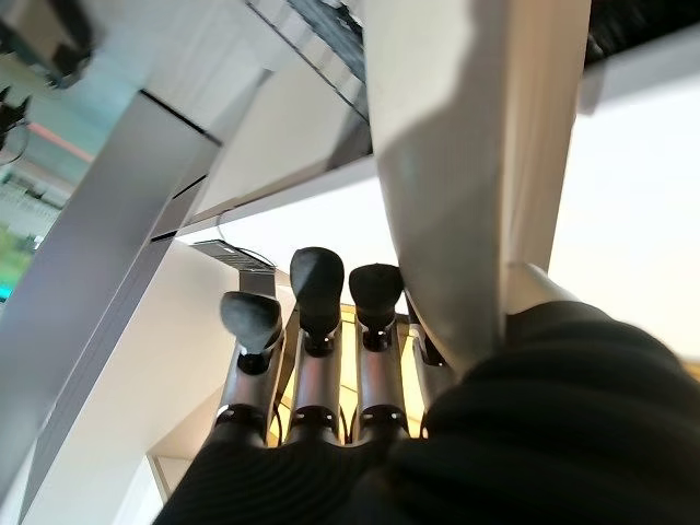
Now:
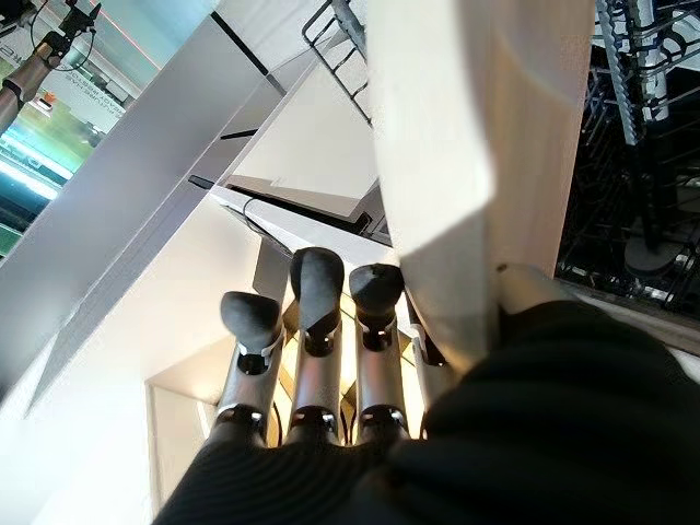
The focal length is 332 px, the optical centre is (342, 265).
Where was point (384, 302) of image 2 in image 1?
on the gripper
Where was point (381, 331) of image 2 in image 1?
on the gripper
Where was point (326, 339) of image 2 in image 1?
on the gripper
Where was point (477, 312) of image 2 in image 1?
moved
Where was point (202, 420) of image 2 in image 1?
hidden
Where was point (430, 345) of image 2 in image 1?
on the gripper
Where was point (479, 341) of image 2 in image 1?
on the gripper
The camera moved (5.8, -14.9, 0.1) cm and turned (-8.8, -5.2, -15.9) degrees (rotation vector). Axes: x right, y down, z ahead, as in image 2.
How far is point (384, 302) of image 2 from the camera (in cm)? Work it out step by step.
In image 1: it moves with the camera, so can't triangulate
Depth ≈ 9.8 cm
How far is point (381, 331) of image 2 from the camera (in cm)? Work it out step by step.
In image 1: it moves with the camera, so can't triangulate
Depth ≈ 10.6 cm
